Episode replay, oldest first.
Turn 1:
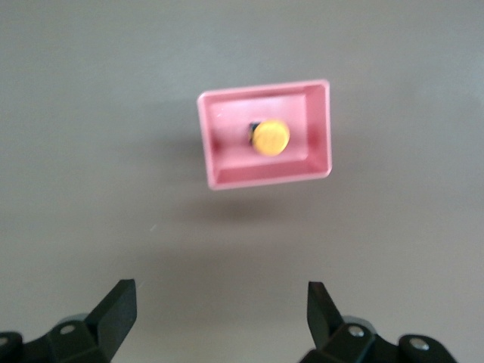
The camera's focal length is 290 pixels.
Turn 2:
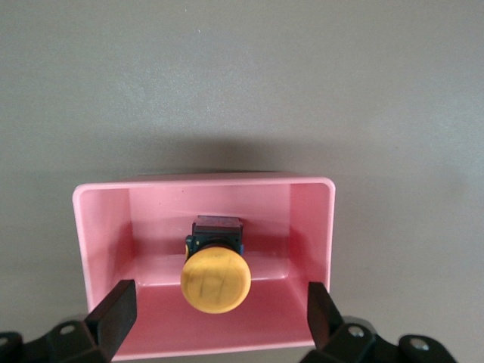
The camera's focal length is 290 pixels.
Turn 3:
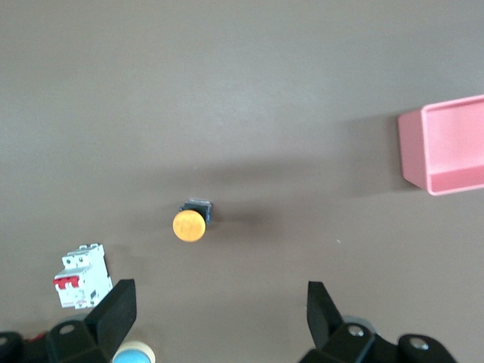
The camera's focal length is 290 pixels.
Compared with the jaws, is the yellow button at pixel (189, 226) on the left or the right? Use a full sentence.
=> The yellow button at pixel (189, 226) lies to the gripper's left.
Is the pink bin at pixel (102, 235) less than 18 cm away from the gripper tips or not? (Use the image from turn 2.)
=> Yep
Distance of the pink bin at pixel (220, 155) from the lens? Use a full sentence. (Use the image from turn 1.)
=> From the lens, the pink bin at pixel (220, 155) is about 40.6 cm away.
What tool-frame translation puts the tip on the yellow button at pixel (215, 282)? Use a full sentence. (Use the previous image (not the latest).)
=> The three-part move needed to put the fingertips on the yellow button at pixel (215, 282) is 0.5 cm to the left, 0.5 cm up and 0.3 cm back.
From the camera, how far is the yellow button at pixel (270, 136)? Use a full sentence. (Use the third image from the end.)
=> Relative to the camera, the yellow button at pixel (270, 136) sits at a depth of 32.4 cm.
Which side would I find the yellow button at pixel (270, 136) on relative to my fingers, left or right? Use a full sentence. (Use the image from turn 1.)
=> Horizontally, the yellow button at pixel (270, 136) is offset from the gripper to the right.
